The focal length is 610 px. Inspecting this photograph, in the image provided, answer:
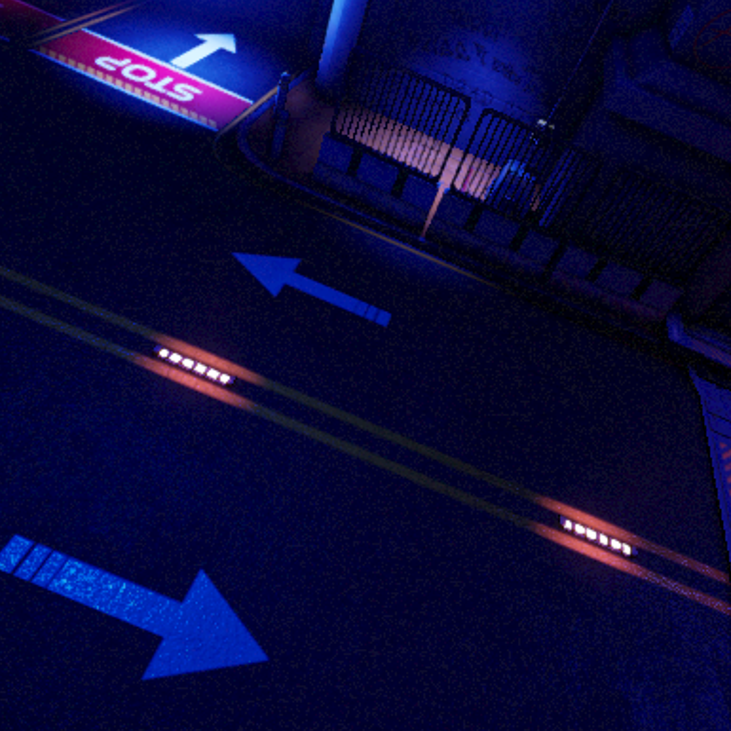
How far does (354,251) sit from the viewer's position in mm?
11507

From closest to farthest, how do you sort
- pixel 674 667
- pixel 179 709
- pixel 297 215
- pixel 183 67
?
1. pixel 179 709
2. pixel 674 667
3. pixel 297 215
4. pixel 183 67

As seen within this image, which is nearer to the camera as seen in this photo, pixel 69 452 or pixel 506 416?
pixel 69 452

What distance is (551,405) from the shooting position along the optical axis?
10.3 meters

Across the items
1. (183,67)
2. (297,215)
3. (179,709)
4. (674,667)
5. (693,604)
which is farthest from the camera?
(183,67)

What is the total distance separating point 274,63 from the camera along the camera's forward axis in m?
15.8

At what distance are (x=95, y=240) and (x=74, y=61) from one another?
5.99m

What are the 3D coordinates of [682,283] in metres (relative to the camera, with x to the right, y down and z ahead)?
(6.32, -1.65, 11.58)

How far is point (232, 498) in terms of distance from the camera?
7.72 meters

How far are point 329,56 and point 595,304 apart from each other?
872cm

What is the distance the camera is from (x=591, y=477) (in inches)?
373

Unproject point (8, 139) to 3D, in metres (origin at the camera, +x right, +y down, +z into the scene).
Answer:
(-6.27, -4.04, 10.85)

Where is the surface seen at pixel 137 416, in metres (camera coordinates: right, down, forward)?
(-2.88, 0.61, 8.08)

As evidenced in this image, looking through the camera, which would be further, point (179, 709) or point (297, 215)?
point (297, 215)

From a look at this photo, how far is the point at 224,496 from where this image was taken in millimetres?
7705

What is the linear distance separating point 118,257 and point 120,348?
1.90 metres

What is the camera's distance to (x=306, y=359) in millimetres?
9451

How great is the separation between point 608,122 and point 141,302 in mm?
8682

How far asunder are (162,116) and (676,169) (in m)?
10.4

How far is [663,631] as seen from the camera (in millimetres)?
8110

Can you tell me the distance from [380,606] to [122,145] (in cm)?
956

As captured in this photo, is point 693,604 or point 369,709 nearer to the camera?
point 369,709

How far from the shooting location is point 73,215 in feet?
33.1
